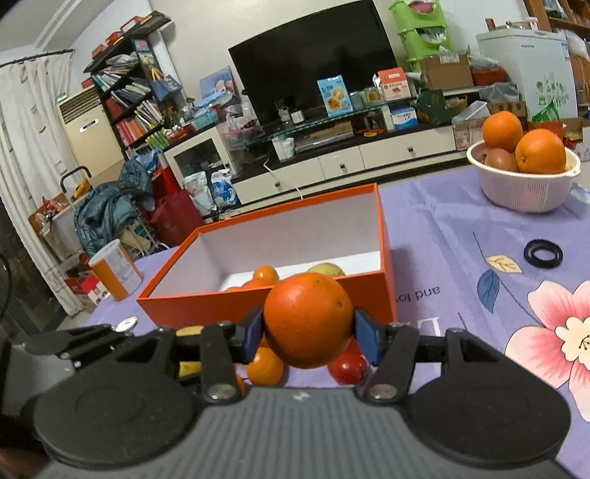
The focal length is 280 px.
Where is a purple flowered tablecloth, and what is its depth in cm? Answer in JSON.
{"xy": [461, 228], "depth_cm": 35.2}
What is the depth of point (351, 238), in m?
0.375
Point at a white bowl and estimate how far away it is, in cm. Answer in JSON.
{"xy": [527, 192], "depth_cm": 28.4}
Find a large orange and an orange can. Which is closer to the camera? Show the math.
Large orange: at (308, 320), depth: about 12.2 cm
Orange can: at (116, 271), depth: about 53.2 cm
Depths: 12.2 < 53.2
Answer: large orange
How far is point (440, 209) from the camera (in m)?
0.410
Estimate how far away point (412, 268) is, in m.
0.327
